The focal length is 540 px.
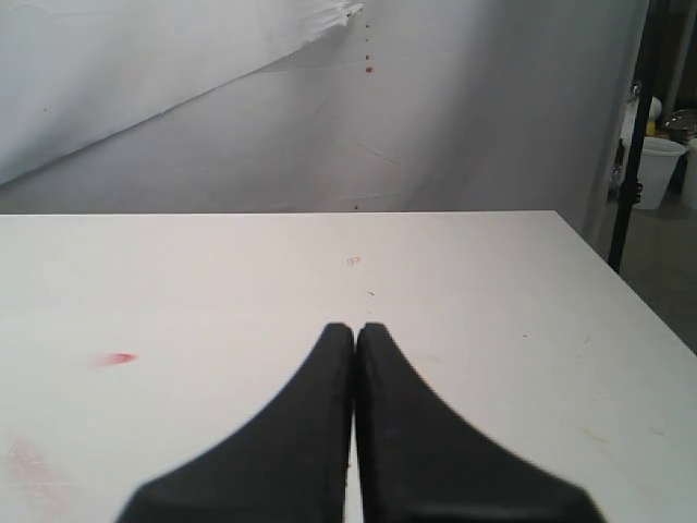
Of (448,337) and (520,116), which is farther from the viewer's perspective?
(520,116)

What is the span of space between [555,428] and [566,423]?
0.42 inches

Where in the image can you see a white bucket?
(663, 163)

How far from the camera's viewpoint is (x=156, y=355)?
44.4cm

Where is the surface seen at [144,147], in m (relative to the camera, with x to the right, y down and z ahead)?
(-0.352, -0.159, 0.936)

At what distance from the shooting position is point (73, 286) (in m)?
0.537

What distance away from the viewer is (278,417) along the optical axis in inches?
3.03

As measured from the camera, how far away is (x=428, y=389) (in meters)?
0.088

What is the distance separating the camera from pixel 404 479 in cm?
5.9

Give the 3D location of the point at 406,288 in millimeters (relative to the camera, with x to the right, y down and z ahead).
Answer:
(60, 49, 543)

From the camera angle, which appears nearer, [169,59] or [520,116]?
[169,59]

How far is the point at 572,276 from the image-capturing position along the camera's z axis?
1.872 feet

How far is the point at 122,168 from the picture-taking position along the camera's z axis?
94.9 centimetres

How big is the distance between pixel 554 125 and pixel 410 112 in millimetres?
267

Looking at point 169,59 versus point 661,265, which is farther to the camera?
point 661,265

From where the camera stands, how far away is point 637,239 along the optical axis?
7.769 feet

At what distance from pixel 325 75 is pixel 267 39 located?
4.30 inches

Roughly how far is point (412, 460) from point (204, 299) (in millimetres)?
479

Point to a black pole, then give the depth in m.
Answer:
(637, 131), 0.916 m
